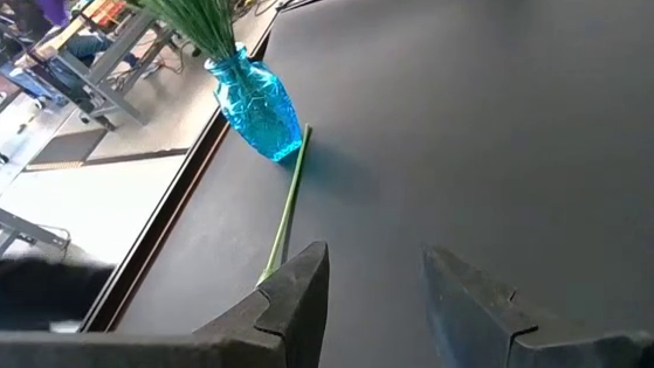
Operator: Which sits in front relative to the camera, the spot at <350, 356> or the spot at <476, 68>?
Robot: spot at <350, 356>
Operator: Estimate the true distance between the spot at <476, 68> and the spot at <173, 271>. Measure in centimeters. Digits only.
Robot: 39.1
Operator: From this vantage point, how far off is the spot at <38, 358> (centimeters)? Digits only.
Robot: 3.5
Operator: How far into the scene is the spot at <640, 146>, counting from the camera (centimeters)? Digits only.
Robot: 24.6
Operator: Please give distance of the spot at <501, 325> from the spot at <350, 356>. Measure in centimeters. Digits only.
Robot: 22.8
